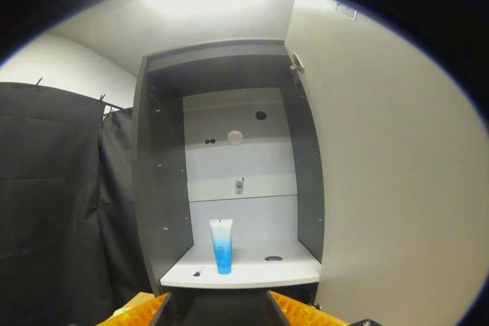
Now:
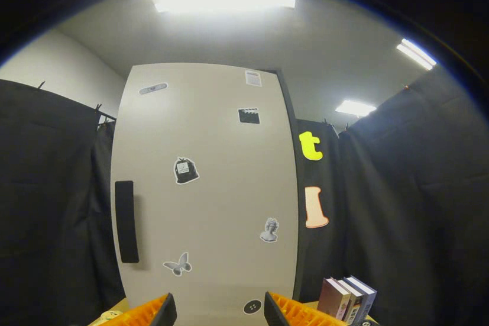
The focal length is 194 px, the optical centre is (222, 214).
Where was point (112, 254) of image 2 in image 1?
[125, 246]
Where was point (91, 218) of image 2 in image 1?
[101, 210]
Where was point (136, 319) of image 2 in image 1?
on the gripper
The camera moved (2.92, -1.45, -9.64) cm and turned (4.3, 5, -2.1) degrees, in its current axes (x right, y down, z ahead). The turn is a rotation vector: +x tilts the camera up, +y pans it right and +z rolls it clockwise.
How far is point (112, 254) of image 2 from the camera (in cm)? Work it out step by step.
In image 1: (125, 246)
Lens distortion: too large to triangulate
Depth ≈ 95.6 cm
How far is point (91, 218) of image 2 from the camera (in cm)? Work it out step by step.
In image 1: (101, 210)
Lens distortion: too large to triangulate
Depth ≈ 96.1 cm
